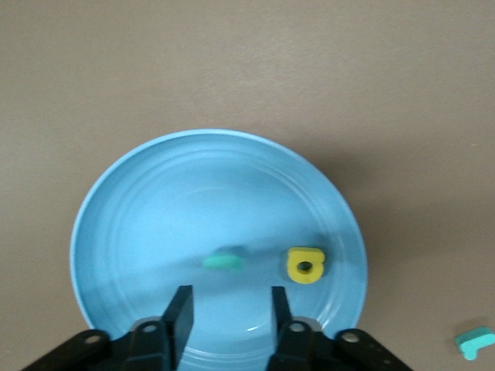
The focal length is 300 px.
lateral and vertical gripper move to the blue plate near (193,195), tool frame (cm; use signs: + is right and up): (-2.9, 5.4)
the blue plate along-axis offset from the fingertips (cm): 4.9
